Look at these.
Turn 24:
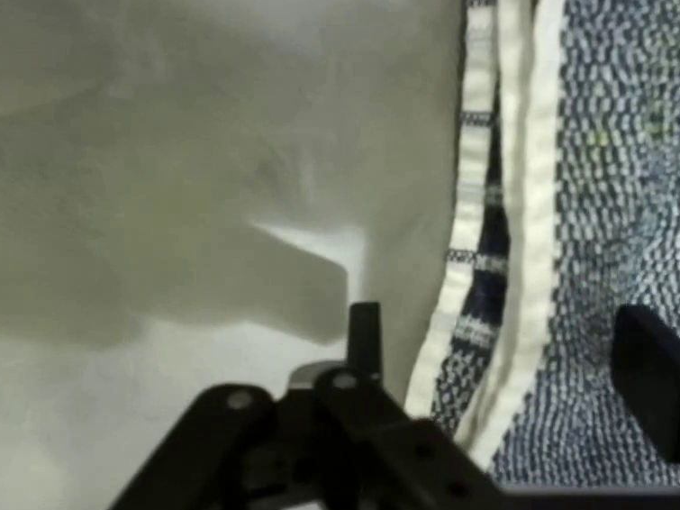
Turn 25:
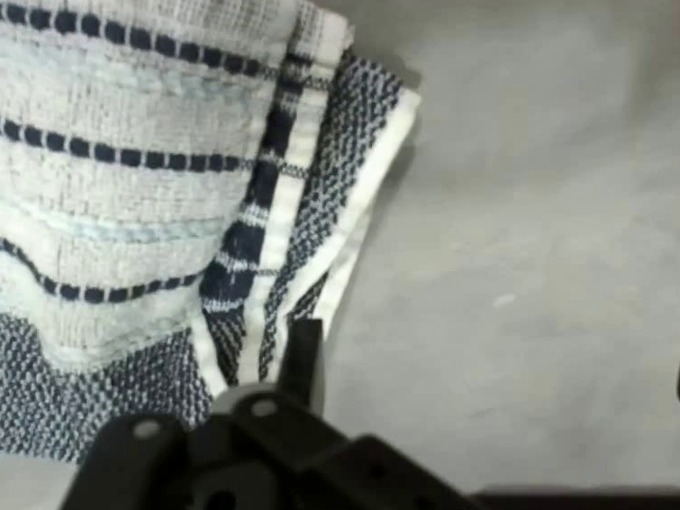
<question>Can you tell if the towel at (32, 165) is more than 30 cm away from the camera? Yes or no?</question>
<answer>no</answer>
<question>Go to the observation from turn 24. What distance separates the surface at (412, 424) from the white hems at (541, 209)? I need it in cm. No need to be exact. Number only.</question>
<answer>7</answer>
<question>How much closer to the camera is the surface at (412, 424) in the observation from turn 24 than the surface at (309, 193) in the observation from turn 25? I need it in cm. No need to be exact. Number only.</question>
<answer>11</answer>
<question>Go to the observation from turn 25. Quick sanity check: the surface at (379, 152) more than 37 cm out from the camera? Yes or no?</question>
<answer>no</answer>
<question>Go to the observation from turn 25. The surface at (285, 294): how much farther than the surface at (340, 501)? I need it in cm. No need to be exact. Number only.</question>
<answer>15</answer>
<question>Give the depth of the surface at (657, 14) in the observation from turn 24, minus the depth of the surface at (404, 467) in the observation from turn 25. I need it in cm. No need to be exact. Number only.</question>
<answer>6</answer>
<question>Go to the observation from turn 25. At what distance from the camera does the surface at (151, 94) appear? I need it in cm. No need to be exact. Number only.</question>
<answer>17</answer>
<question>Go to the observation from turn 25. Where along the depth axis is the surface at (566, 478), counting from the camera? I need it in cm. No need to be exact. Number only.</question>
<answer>33</answer>
